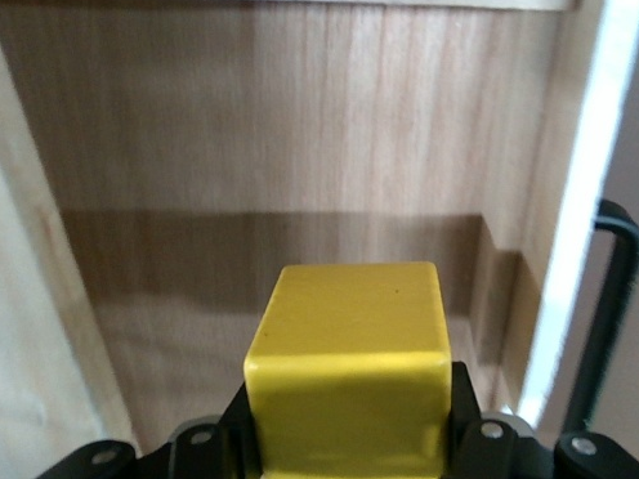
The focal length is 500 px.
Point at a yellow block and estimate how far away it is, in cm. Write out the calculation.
Position in the image: (347, 368)
Opposite edges: (248, 386), (450, 381)
Apparent size = √((450 − 248)² + (386 − 381)²) = 202 px
Actual size ≈ 5.1 cm
Distance from the camera = focal length × actual size / apparent size = 500 × 5.1 / 202 = 12.6 cm
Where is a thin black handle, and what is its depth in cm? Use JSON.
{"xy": [613, 220], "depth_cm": 15.9}
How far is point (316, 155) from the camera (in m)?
0.162
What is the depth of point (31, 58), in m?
0.139
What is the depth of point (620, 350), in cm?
38.9
